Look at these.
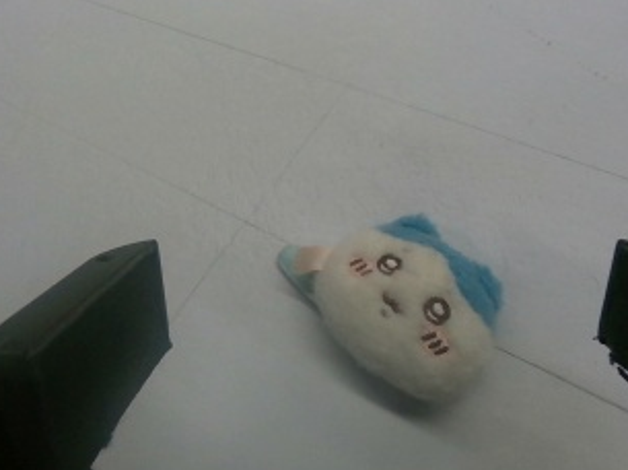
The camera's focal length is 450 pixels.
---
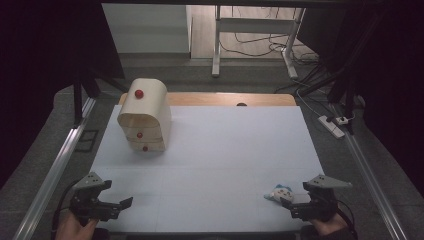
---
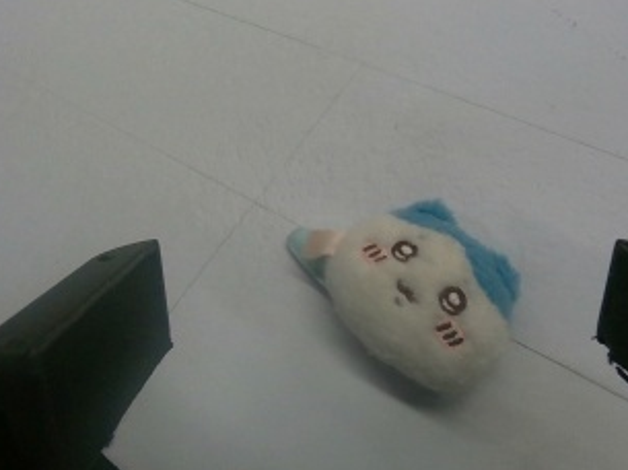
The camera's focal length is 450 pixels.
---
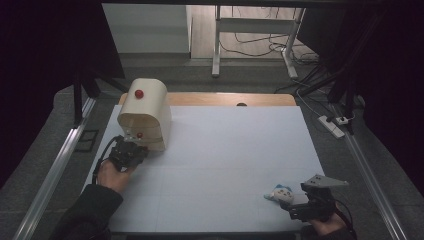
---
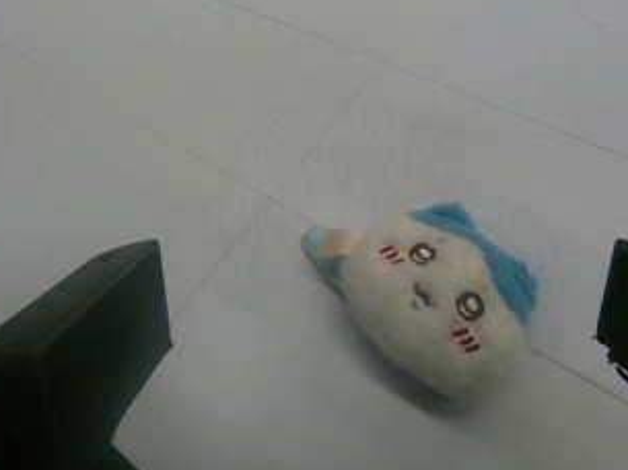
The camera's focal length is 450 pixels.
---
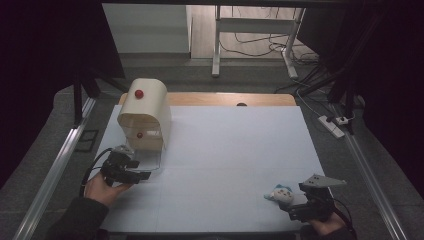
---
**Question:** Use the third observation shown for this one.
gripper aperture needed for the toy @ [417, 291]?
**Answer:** The span of the toy @ [417, 291] from edge to edge is 2.6 in.

